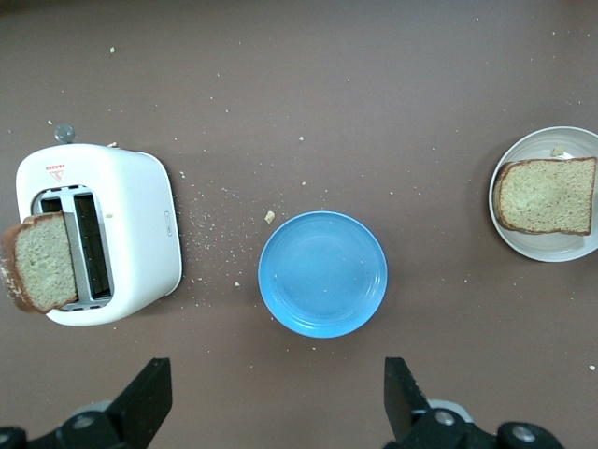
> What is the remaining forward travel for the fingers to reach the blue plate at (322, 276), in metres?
Approximately 0.406 m.
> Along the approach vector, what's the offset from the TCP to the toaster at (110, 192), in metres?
Approximately 0.265 m.
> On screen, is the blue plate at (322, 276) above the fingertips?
Yes.
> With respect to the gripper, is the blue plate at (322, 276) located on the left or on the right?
Right.
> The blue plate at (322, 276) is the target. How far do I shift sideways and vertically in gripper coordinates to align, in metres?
0.042 m right, 0.049 m down.
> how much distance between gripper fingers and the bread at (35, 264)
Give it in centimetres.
Approximately 35.2 cm.
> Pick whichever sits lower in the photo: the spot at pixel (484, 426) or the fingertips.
The spot at pixel (484, 426).
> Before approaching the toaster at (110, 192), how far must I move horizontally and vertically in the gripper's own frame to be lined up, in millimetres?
214 mm left, 82 mm up.
